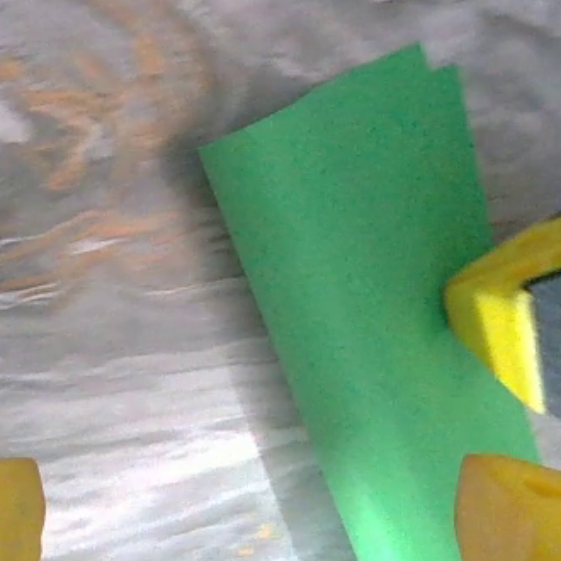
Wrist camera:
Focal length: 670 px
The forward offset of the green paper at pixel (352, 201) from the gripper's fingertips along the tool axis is 8.9 cm.
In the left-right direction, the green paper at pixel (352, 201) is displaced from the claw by 2.7 cm to the right.
